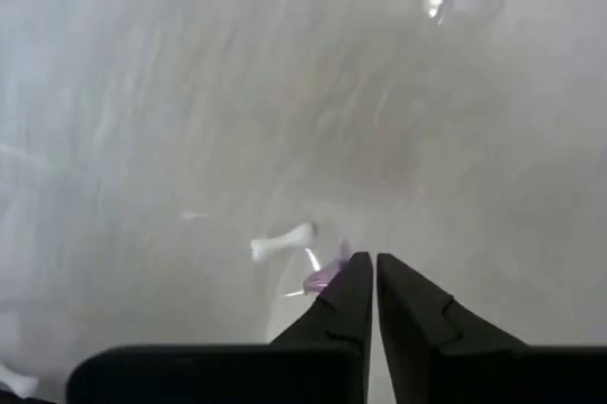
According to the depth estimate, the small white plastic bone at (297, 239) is 14 cm from the camera.
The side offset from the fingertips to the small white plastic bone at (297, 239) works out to 3 cm to the left.
